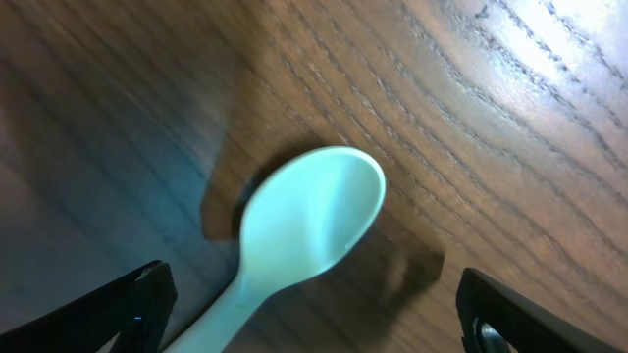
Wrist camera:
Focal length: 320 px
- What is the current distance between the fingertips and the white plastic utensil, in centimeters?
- 2.6 centimeters
